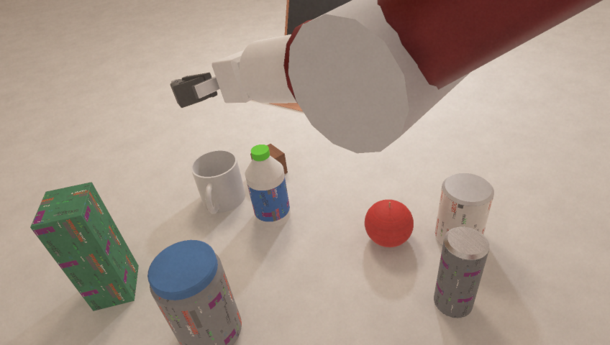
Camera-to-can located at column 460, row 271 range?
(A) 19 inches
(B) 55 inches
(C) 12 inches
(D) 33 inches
(A) 19 inches
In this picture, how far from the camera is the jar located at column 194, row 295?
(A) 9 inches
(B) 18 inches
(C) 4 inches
(B) 18 inches
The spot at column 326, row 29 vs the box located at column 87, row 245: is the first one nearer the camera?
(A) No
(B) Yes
(B) Yes
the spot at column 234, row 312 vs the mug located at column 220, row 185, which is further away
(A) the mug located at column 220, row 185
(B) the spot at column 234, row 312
(A) the mug located at column 220, row 185
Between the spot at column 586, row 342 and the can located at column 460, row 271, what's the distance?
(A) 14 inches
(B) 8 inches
(B) 8 inches
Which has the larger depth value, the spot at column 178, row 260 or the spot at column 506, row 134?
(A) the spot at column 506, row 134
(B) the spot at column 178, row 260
(A) the spot at column 506, row 134
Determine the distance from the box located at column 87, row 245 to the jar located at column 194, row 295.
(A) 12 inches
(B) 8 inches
(B) 8 inches
